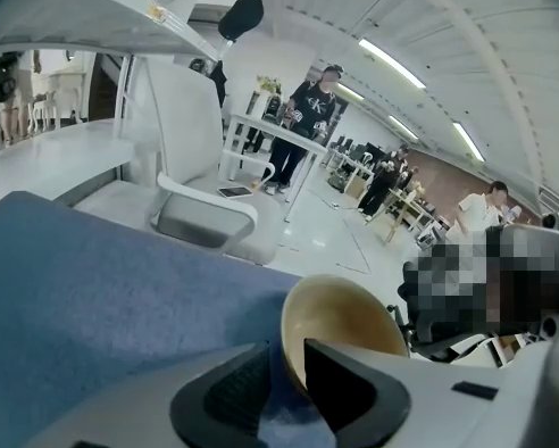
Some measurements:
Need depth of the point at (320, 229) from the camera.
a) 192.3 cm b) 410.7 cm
a) 192.3 cm
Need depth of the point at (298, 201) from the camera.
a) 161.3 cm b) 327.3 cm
a) 161.3 cm
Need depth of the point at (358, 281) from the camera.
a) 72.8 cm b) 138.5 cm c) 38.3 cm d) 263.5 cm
b) 138.5 cm
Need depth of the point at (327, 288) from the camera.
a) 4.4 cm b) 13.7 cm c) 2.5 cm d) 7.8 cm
b) 13.7 cm
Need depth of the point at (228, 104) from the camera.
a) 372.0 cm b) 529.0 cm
a) 372.0 cm
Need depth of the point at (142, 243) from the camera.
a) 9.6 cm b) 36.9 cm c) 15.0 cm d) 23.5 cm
c) 15.0 cm
